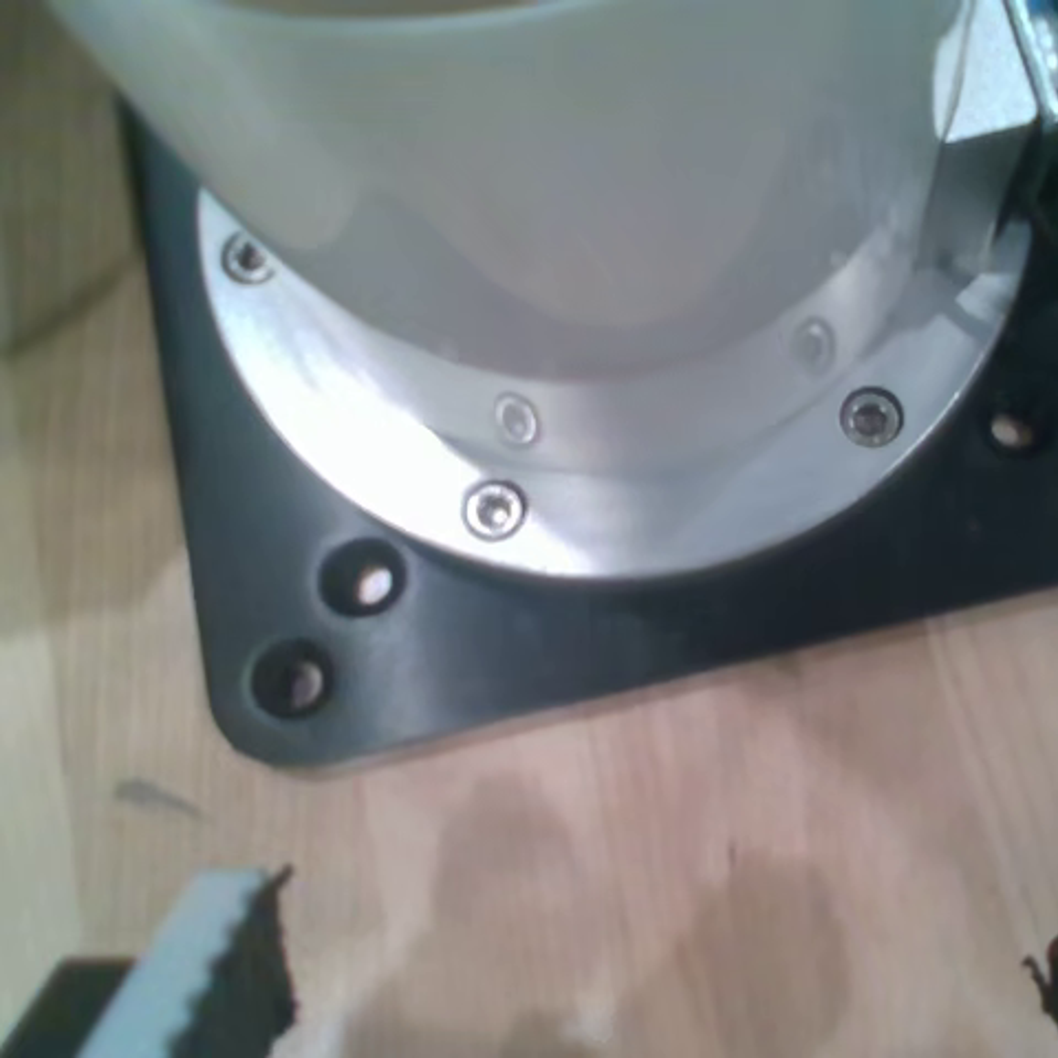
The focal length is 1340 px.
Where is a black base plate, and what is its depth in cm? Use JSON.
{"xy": [472, 644], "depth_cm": 19.4}
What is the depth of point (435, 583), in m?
0.20
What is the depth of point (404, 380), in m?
0.17
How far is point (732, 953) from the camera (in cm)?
18.7
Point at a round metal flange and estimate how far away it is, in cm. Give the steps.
Location: (508, 494)
Endpoints: (243, 381), (952, 408)
Apparent span = sqrt((952 - 243)^2 + (408 - 381)^2) = 710 px
Real span ≈ 10.1 cm
Distance = focal length * real span / apparent span = 1340 * 10.1 / 710 = 19.1 cm
